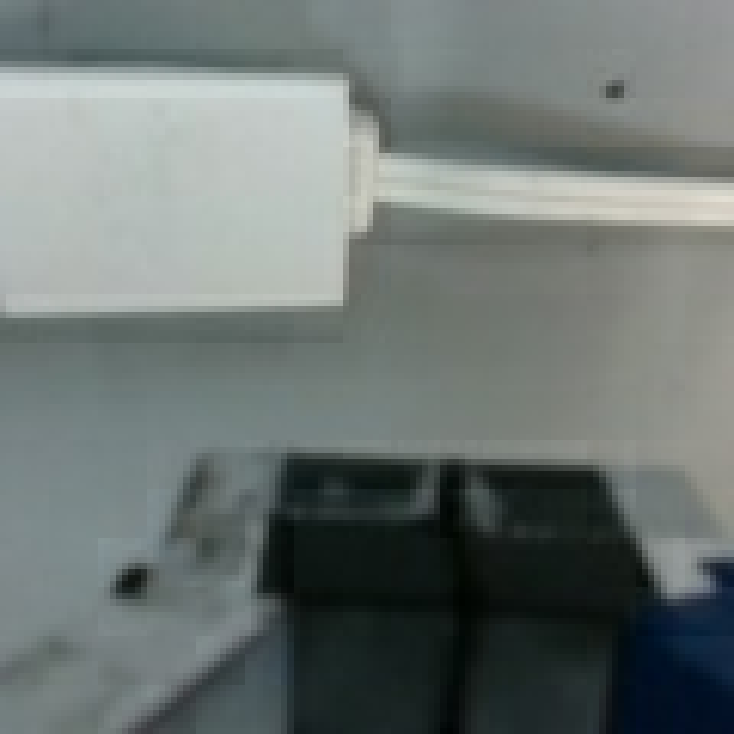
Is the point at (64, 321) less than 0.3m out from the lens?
Yep.
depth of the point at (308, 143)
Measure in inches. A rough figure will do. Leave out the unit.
4
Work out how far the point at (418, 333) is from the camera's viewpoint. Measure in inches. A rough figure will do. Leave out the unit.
6
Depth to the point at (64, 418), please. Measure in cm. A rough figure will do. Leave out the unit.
16
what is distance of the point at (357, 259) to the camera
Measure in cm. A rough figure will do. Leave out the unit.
15
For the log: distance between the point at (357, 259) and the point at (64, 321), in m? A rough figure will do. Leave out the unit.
0.05
